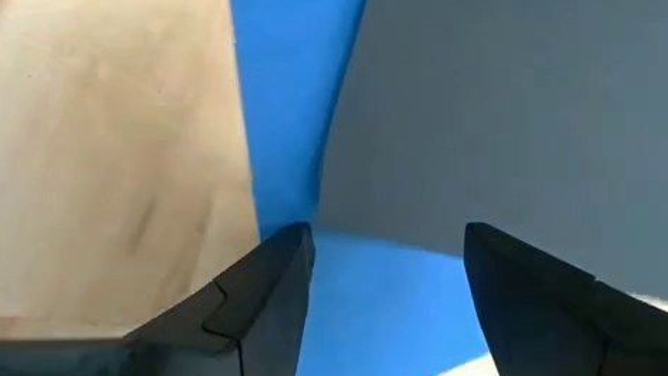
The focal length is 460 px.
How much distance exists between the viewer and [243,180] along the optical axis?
10.4 cm

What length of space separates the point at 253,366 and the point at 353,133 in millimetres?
64

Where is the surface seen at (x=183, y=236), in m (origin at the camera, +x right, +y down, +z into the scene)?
(-0.032, 0.010, 0.100)

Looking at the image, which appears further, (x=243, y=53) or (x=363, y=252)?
(x=363, y=252)

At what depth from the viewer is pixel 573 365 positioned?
6.5 cm

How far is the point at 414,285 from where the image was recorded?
0.130m

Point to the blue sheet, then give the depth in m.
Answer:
(301, 76), 0.105 m

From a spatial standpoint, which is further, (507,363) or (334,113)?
(334,113)

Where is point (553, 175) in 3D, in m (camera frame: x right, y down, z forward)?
(0.070, -0.004, 0.145)

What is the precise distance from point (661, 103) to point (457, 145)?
9.4cm

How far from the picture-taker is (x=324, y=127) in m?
0.110

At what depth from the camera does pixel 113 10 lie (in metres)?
0.087

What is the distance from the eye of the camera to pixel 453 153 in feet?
0.417

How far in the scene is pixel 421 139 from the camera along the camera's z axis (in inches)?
4.80

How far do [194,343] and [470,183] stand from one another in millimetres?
96

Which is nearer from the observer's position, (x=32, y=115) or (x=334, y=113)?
(x=32, y=115)

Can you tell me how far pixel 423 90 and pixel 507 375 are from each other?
2.73 inches

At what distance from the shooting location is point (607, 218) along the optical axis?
6.30 inches
